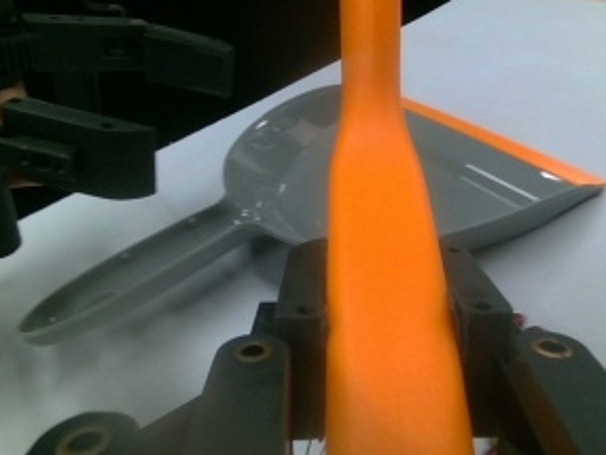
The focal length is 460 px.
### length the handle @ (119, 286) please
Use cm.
About 9.8 cm.

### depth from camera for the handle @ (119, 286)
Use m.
That's 0.198 m.

